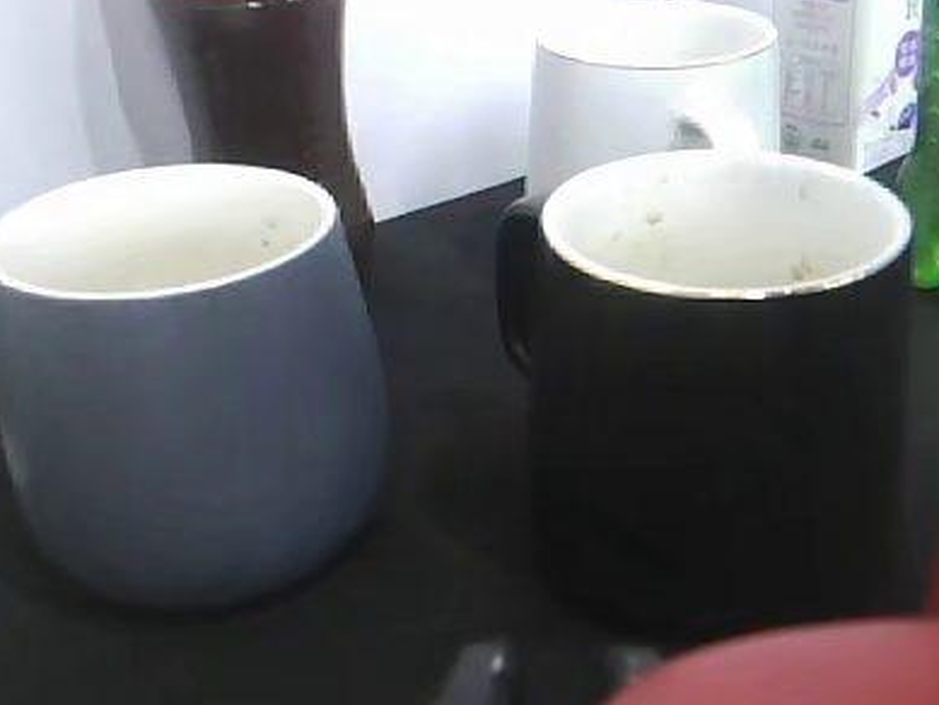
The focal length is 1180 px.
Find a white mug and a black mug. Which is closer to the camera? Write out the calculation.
White mug: at (652, 83), depth ≈ 36.1 cm
Black mug: at (725, 394), depth ≈ 23.3 cm
Depths: 23.3 < 36.1
Closer to the camera: black mug
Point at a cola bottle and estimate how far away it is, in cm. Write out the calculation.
Location: (252, 22)
Endpoints: (175, 82), (343, 67)
Size in pixels = sqrt((343 - 175)^2 + (82 - 67)^2) = 169 px
Real size ≈ 5.1 cm
Depth = focal length * real size / size in pixels = 1180 * 5.1 / 169 = 35.6 cm
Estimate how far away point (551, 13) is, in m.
0.50
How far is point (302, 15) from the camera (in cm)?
35.3
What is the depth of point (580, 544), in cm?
26.0
